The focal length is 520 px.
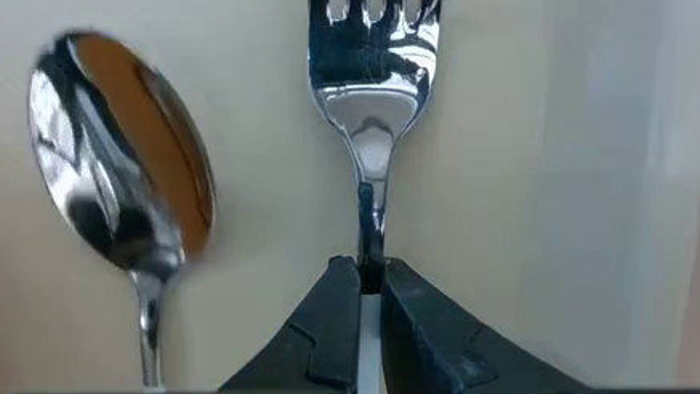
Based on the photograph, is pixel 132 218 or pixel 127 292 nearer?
pixel 132 218

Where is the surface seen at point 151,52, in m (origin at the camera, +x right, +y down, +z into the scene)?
(-0.049, -0.036, 0.127)

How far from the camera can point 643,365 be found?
0.14 m

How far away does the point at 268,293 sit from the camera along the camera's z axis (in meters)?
0.14

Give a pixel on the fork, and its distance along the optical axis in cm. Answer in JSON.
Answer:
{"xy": [374, 26], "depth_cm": 11.4}

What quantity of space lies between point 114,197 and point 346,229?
0.181 ft

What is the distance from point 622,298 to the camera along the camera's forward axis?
137mm

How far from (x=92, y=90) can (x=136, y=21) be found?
3.0 centimetres

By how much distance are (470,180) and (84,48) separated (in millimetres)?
92

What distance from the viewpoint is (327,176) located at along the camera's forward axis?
0.13m

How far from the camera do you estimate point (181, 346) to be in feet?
0.46

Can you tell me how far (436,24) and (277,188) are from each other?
0.177ft

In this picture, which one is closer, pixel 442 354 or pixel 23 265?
pixel 442 354

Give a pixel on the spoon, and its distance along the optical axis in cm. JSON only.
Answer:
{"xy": [127, 178], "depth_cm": 10.8}

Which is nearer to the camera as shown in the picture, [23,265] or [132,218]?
[132,218]

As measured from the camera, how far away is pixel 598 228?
0.436 feet

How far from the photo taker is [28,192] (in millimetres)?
135

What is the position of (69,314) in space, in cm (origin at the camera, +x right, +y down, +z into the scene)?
(-7.8, 3.3, 14.0)

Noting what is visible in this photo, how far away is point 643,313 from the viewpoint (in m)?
0.14
